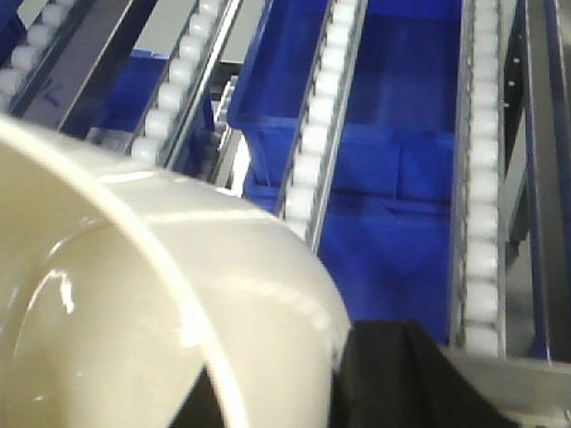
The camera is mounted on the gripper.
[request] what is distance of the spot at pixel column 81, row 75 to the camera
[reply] 0.581 m from the camera.
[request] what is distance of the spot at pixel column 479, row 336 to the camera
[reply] 0.414 m from the camera.
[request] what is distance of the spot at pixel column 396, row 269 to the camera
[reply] 0.967 m from the camera.
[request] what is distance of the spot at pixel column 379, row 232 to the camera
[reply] 0.915 m from the camera.
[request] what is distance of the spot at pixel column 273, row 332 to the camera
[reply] 0.094 m from the camera.
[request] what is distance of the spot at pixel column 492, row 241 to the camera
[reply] 0.470 m from the camera.
